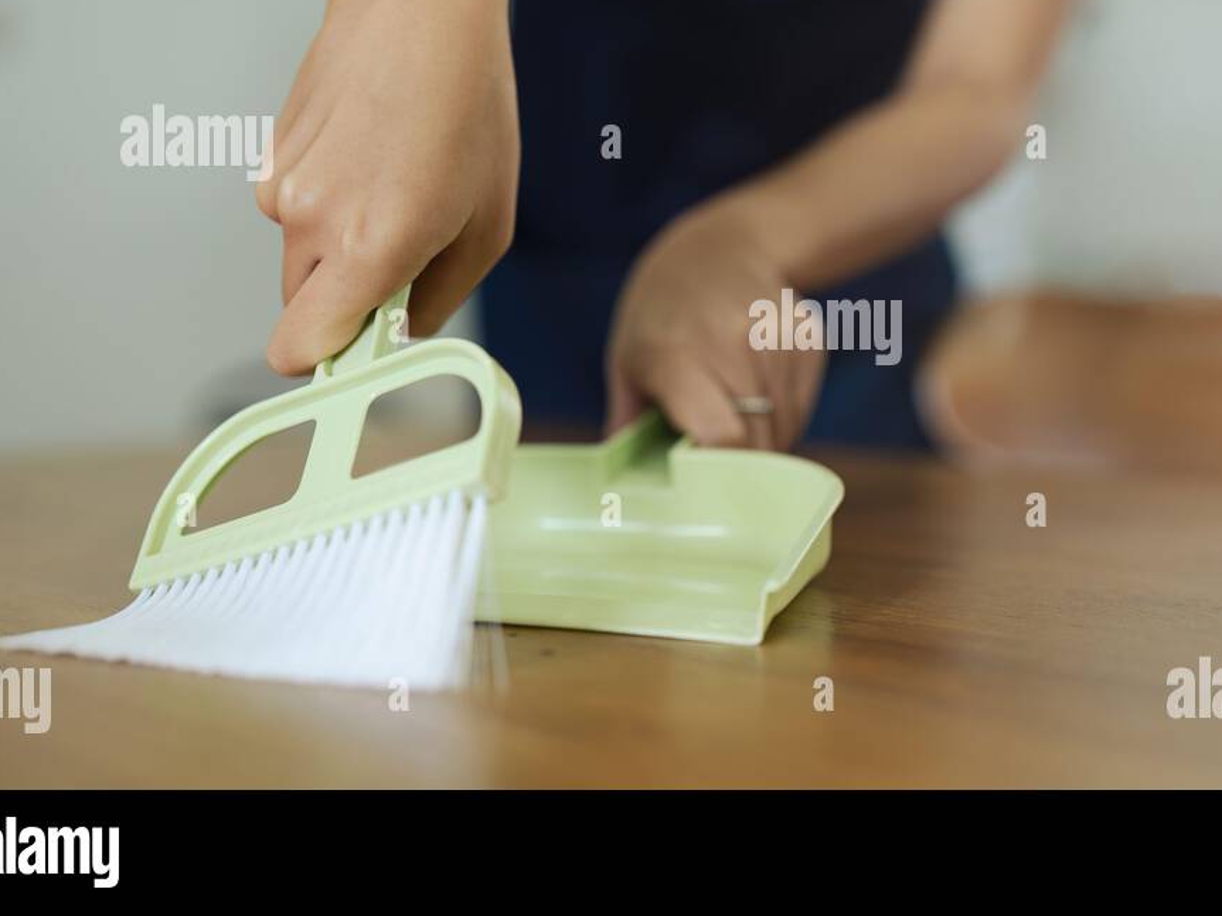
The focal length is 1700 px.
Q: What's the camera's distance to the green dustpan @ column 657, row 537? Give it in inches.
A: 26.6 in
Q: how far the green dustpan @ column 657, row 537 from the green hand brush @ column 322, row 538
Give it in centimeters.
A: 16.8 cm
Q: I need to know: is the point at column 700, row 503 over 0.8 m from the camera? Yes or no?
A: no
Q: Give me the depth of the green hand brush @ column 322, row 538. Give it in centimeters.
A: 53.5 cm
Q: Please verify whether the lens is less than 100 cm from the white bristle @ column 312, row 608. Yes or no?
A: yes
